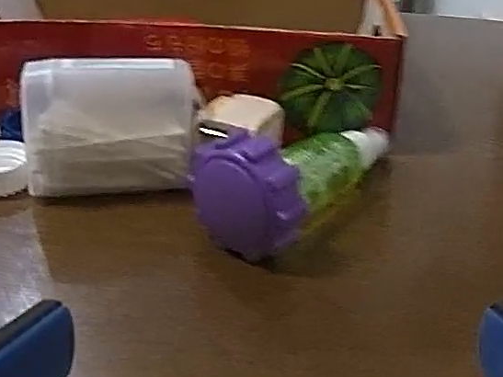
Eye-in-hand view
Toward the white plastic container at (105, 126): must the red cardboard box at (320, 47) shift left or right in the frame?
left
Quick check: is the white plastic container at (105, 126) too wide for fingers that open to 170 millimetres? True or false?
false
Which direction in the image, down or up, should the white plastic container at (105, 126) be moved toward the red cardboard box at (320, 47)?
up
